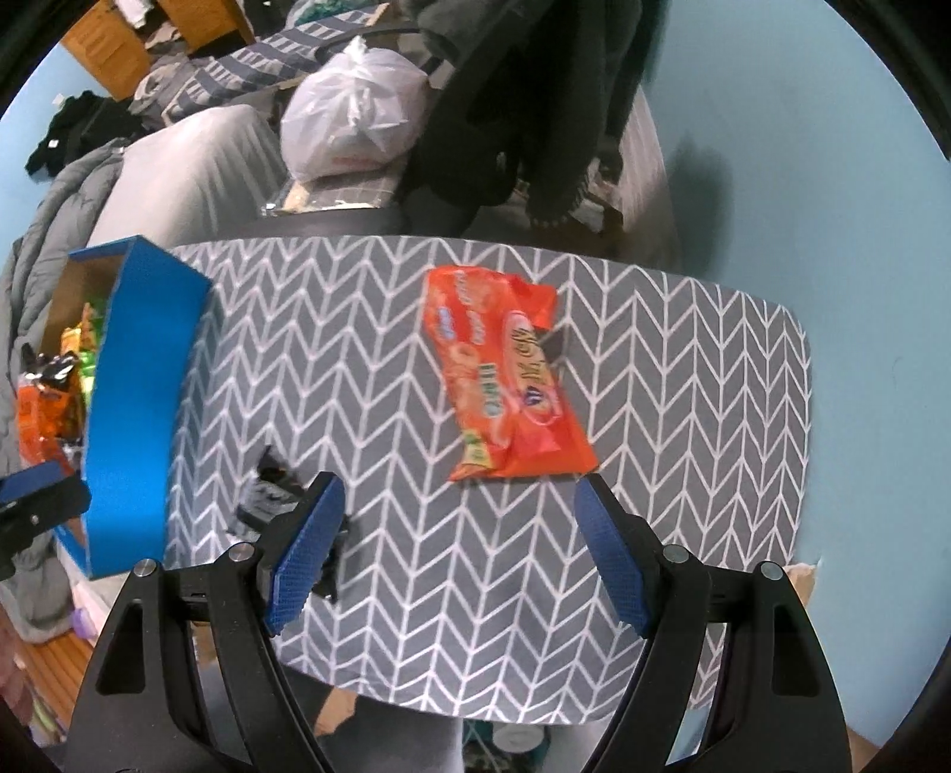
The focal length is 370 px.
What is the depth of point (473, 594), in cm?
23.2
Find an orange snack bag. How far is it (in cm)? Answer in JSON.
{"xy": [505, 374], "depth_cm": 23.3}
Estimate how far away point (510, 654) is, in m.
0.220
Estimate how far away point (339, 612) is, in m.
0.238
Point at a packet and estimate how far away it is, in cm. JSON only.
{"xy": [267, 493], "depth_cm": 22.5}
